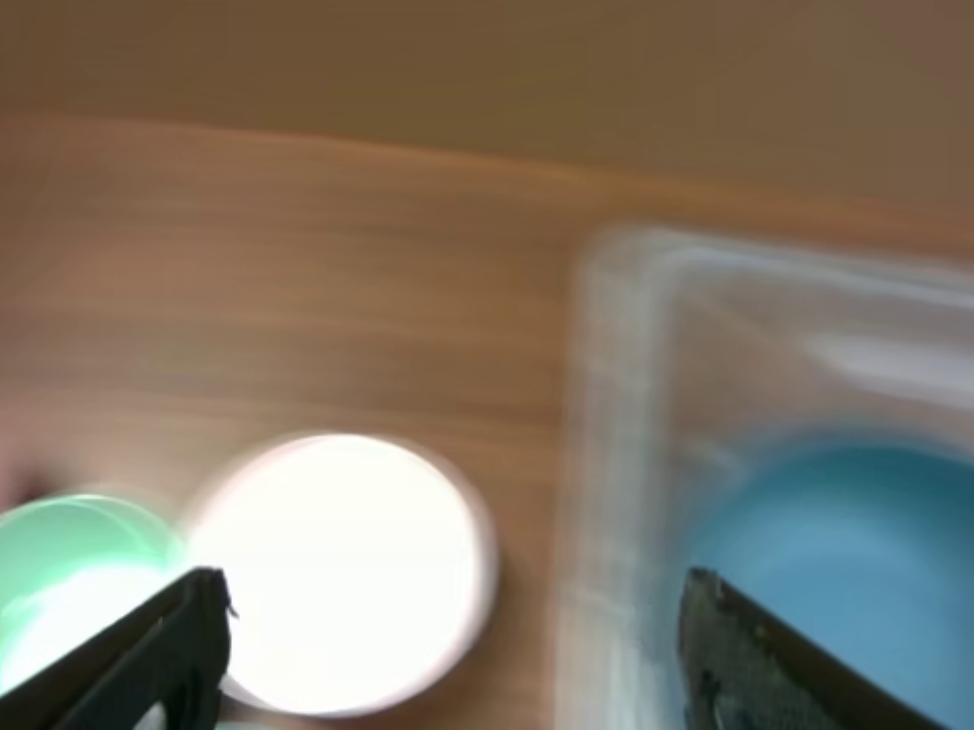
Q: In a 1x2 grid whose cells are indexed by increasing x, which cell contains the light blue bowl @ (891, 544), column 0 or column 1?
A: Column 1.
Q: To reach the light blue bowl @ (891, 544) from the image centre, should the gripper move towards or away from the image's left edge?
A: Away from.
